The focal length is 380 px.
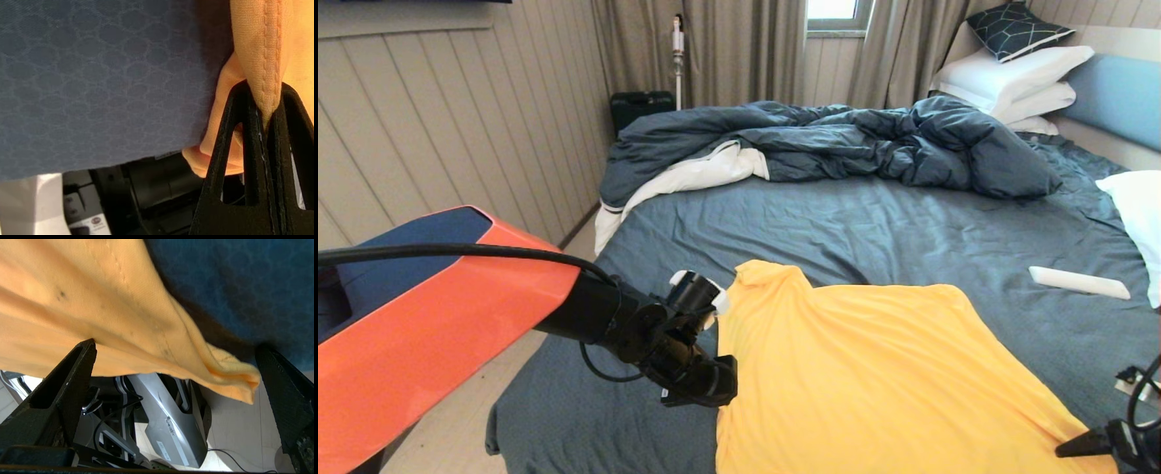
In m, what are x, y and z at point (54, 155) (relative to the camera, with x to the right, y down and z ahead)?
(-0.036, 0.014, 0.147)

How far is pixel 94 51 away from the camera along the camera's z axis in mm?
113

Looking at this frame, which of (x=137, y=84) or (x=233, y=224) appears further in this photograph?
(x=137, y=84)

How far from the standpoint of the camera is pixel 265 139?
100 mm

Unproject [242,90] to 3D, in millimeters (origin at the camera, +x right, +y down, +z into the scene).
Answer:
(26, -8, 111)

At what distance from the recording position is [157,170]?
614 millimetres

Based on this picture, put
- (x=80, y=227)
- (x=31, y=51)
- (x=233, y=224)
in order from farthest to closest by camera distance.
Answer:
(x=80, y=227)
(x=31, y=51)
(x=233, y=224)

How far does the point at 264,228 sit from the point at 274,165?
19 millimetres

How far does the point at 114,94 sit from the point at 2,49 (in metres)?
0.035

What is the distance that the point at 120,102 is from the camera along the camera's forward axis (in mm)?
130

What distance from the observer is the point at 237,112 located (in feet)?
0.363

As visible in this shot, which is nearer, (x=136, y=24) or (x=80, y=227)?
(x=136, y=24)

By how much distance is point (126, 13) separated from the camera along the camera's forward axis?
0.107 m

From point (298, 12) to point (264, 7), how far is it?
0.030m

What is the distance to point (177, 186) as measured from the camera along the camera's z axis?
2.103 ft

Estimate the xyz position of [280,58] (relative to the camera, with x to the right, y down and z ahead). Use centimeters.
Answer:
(3.4, -1.6, 9.9)

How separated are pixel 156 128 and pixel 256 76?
5.5 cm

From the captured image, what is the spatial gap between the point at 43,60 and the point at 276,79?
0.064 metres

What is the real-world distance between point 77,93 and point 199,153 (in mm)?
69

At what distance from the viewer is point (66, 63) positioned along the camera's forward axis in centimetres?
11.3

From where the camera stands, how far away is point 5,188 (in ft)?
1.706

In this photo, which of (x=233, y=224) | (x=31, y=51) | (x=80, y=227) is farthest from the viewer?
(x=80, y=227)
